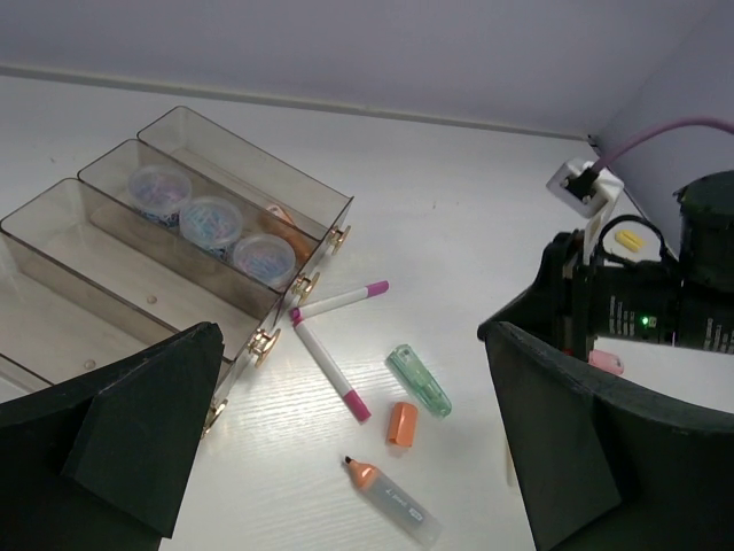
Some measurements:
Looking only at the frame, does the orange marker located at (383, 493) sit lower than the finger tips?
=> yes
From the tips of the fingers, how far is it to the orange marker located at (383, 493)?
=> 29.3 cm
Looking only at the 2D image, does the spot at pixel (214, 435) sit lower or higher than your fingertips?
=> lower
